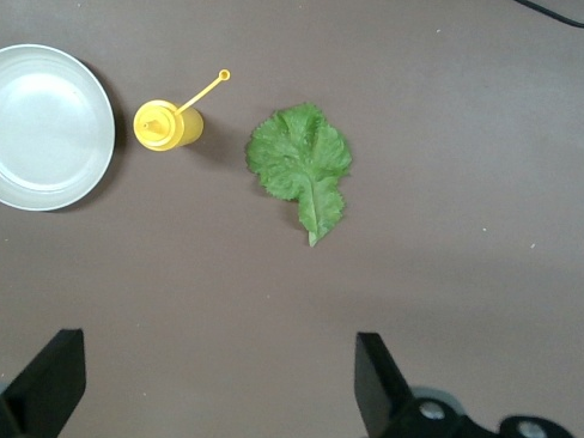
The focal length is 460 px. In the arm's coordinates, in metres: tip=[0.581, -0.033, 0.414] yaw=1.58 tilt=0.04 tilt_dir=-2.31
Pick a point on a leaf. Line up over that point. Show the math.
Leaf: pixel (297, 154)
Going straight down, the gripper lands at: (253, 193)
Error right in the image ≈ 0.053 m
Error up in the image ≈ 0.048 m
Image right, in the arm's axes = (cos(yaw), sin(yaw)) = (cos(1.58), sin(1.58)) = (-0.009, 1.000)
Image up, in the arm's axes = (-sin(yaw), cos(yaw)) = (-1.000, -0.009)
Move = error right · image right + error up · image up = 0.053 · (-0.009, 1.000) + 0.048 · (-1.000, -0.009) = (-0.048, 0.053) m
Goal = tip + move = (0.581, -0.033) + (-0.048, 0.053) = (0.533, 0.020) m
Length of the move = √((-0.048)² + 0.053²) = 0.072 m
Lined up to begin with (within 0.02 m)? 0.072 ≥ 0.02, so no
